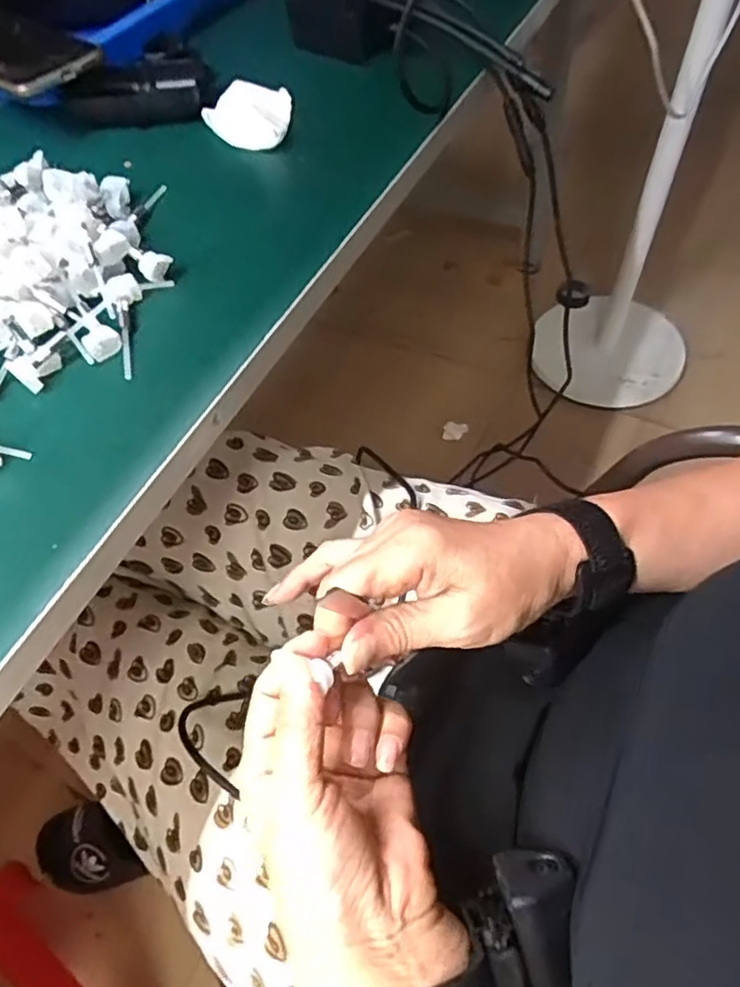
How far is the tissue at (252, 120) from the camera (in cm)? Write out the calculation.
Opposite edges: (201, 115), (292, 115)
Physical size ≈ 6.7 cm
Size in the image = 292 - 201 = 91 px
Focal length ≈ 640 px
Depth = focal length * physical size / size in the image = 640 * 6.7 / 91 = 47.1 cm
